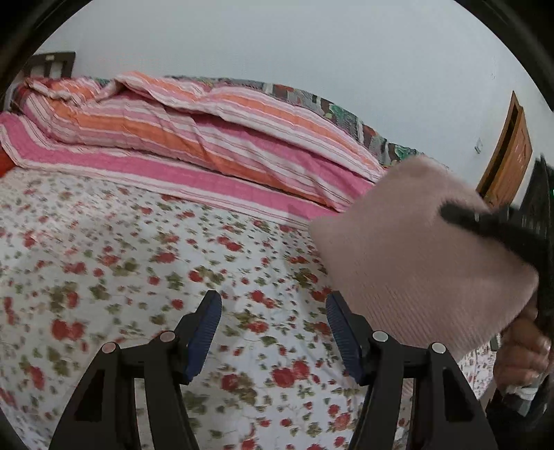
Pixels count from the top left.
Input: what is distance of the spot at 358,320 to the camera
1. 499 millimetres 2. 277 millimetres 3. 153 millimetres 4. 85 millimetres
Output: 4
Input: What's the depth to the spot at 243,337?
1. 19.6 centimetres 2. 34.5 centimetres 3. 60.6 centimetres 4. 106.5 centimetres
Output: 1
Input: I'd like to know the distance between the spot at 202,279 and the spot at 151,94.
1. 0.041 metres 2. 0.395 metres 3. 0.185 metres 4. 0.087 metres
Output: 2
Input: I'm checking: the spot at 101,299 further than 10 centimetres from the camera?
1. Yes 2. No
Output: 1
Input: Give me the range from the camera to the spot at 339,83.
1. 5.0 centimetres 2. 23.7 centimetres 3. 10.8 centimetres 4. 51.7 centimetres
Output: 4
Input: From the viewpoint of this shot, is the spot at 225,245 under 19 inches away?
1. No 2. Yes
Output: 2
